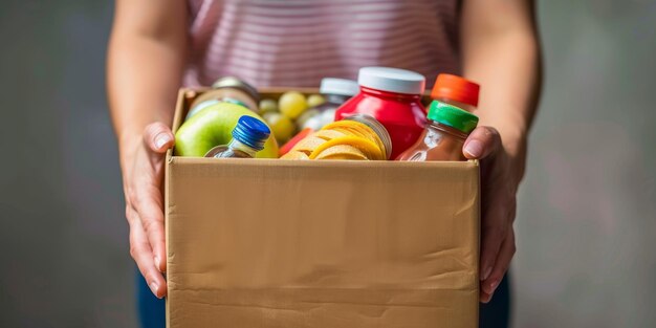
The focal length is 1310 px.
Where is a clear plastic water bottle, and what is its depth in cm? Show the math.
Position in the image: (243, 139)
Edges: (205, 156), (266, 126)
Apparent size = sqrt((266 - 205)^2 + (156 - 126)^2) = 68 px
True size ≈ 5.3 cm
Depth = focal length * true size / apparent size = 1310 * 5.3 / 68 = 102.1 cm
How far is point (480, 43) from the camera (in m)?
1.42
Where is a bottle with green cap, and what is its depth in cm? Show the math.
Position in the image: (442, 134)
Edges: (410, 160), (466, 111)
Apparent size = sqrt((466 - 410)^2 + (160 - 111)^2) = 74 px
True size ≈ 6.1 cm
Depth = focal length * true size / apparent size = 1310 * 6.1 / 74 = 108.0 cm
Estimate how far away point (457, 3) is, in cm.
144.0
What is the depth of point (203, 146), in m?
1.06
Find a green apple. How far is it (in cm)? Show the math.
Position in the image: (216, 131)
Edges: (175, 133), (272, 135)
Apparent size = sqrt((272 - 175)^2 + (135 - 133)^2) = 97 px
True size ≈ 8.0 cm
Depth = focal length * true size / apparent size = 1310 * 8.0 / 97 = 108.0 cm
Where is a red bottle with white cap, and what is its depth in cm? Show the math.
Position in the image: (390, 104)
Edges: (359, 70), (420, 133)
Apparent size = sqrt((420 - 359)^2 + (133 - 70)^2) = 88 px
True size ≈ 7.5 cm
Depth = focal length * true size / apparent size = 1310 * 7.5 / 88 = 111.6 cm
